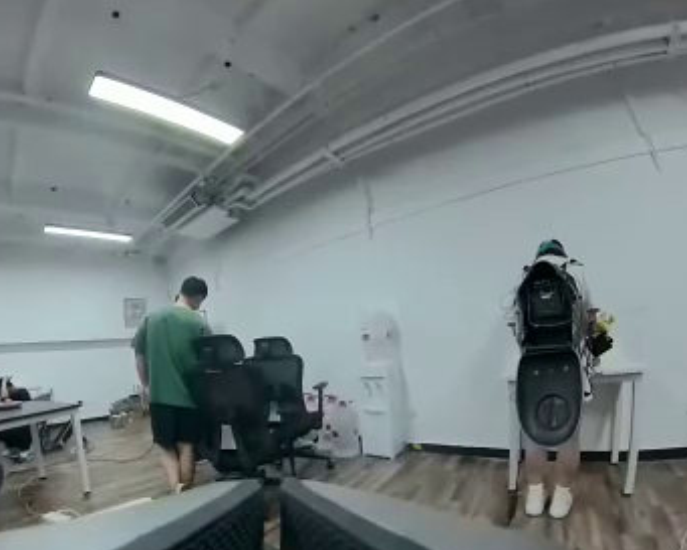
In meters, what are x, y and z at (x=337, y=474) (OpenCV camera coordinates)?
(0.009, 1.514, 2.060)

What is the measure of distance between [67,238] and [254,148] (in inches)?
132.59

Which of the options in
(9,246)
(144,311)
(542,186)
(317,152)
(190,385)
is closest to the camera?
(190,385)

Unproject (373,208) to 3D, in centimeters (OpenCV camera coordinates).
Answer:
(29.7, -64.3, 306.6)

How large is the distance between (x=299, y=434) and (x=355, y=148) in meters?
2.388

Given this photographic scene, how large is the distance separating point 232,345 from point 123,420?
406.3cm

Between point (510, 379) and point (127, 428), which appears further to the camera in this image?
point (127, 428)

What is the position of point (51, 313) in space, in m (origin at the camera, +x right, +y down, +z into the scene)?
(-4.565, 0.399, 3.490)

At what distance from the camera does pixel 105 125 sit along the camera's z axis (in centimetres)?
241.4

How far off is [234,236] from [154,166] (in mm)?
1427

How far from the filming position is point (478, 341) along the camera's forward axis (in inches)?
94.26

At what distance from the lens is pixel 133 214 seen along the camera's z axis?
3881 mm

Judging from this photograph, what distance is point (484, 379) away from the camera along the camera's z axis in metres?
2.322

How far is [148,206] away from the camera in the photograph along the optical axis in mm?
4038

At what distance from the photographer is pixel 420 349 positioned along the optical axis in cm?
263.2

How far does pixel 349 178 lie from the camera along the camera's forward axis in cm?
326.6

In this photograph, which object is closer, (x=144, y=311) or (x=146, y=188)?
(x=146, y=188)

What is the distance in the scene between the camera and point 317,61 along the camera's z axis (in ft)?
9.013

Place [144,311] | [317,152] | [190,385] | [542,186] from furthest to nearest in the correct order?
[144,311] → [317,152] → [542,186] → [190,385]

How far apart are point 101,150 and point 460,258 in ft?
12.432

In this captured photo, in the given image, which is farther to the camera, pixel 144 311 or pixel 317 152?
pixel 144 311

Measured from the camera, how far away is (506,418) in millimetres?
2180

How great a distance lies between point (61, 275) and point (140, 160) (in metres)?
2.622
